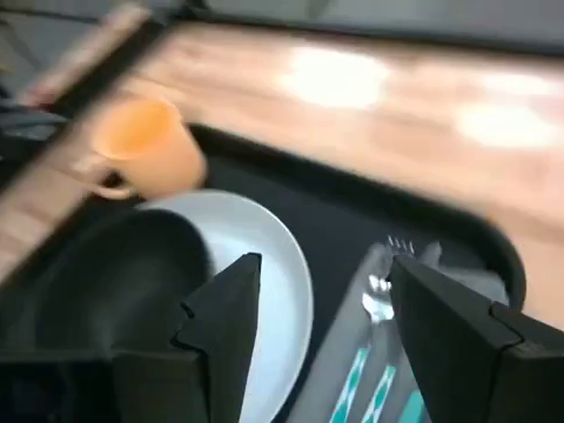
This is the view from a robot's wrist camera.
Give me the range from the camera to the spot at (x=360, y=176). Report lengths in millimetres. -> 377
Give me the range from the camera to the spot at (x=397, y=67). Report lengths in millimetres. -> 485
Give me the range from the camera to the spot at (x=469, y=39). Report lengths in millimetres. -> 458
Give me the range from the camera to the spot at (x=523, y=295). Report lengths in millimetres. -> 271
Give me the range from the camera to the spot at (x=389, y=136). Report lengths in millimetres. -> 421
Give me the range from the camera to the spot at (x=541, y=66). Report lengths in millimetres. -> 420
